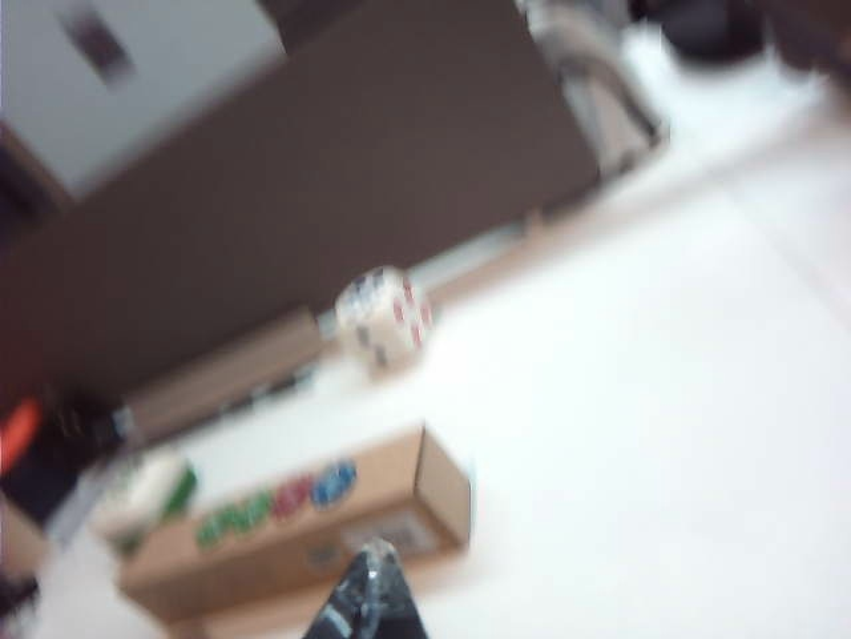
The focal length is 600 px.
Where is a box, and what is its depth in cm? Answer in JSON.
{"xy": [400, 491], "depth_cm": 39.6}
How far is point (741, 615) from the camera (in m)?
0.292
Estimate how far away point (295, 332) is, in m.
0.828
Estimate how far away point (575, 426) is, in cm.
45.5
